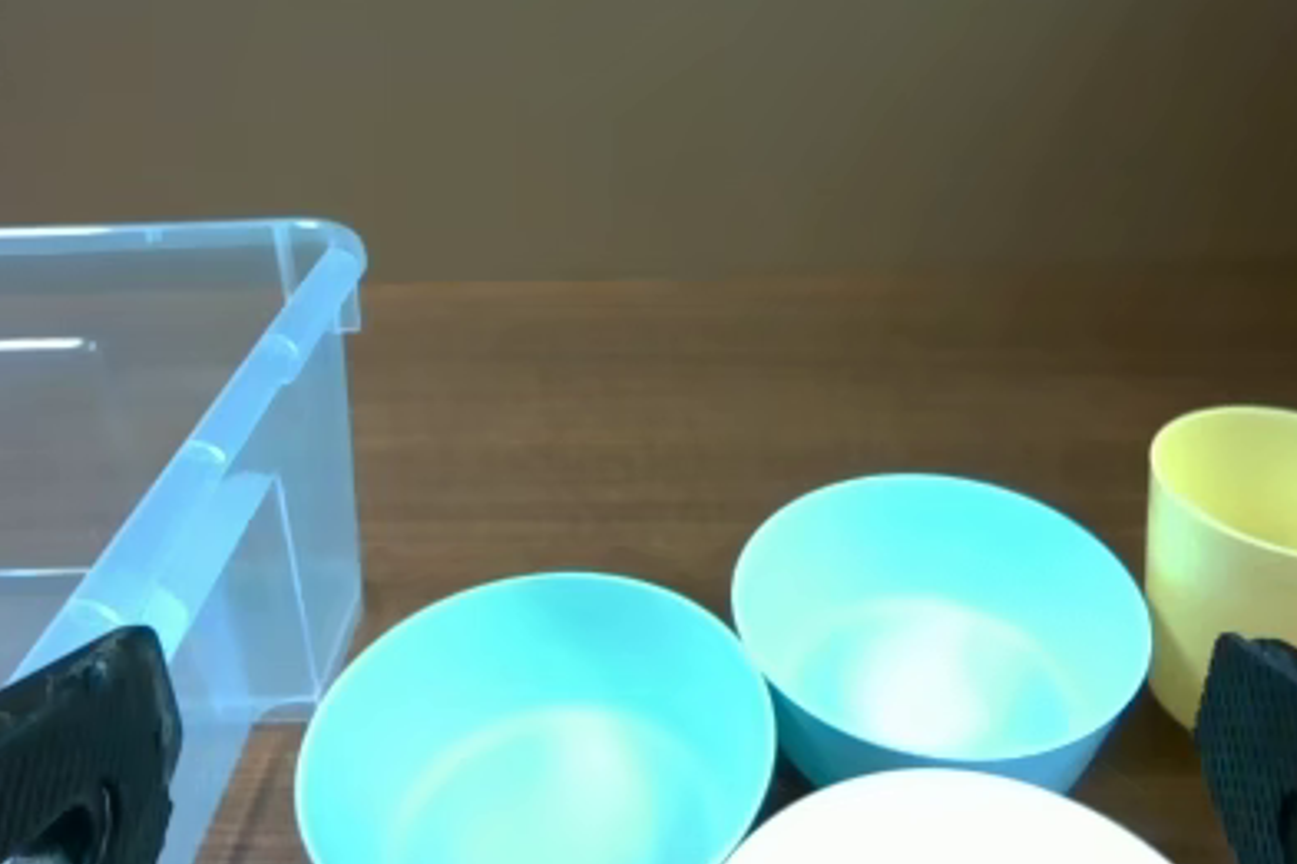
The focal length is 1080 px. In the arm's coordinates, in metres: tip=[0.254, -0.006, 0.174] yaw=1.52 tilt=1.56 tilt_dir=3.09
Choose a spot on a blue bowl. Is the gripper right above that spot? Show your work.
Blue bowl: pixel (537, 756)
Spot straight below the gripper: below the picture
Offset right in the picture: about -0.056 m
Offset up in the picture: about 0.156 m
Picture right, in the arm's axes = (cos(yaw), sin(yaw)) = (cos(1.52), sin(1.52)) = (0.051, 0.999)
Picture up, in the arm's axes = (-sin(yaw), cos(yaw)) = (-0.999, 0.051)
Move = offset right * picture right + offset up * picture up = -0.056 * (0.051, 0.999) + 0.156 * (-0.999, 0.051) = (-0.159, -0.048) m
Target = tip + move = (0.254, -0.006) + (-0.159, -0.048) = (0.095, -0.054) m
Length of the move = sqrt((-0.159)^2 + (-0.048)^2) = 0.166 m
Lined up (within 0.02 m)? 0.166 >= 0.02, so no
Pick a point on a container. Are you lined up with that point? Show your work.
Container: pixel (38, 405)
Spot straight below the gripper: below the picture
Offset right in the picture: about -0.232 m
Offset up in the picture: about 0.237 m
Picture right, in the arm's axes = (cos(yaw), sin(yaw)) = (cos(1.52), sin(1.52)) = (0.051, 0.999)
Picture up, in the arm's axes = (-sin(yaw), cos(yaw)) = (-0.999, 0.051)
Move = offset right * picture right + offset up * picture up = -0.232 * (0.051, 0.999) + 0.237 * (-0.999, 0.051) = (-0.249, -0.220) m
Target = tip + move = (0.254, -0.006) + (-0.249, -0.220) = (0.005, -0.226) m
Length of the move = sqrt((-0.249)^2 + (-0.220)^2) = 0.332 m
Lined up (within 0.02 m)? 0.332 >= 0.02, so no
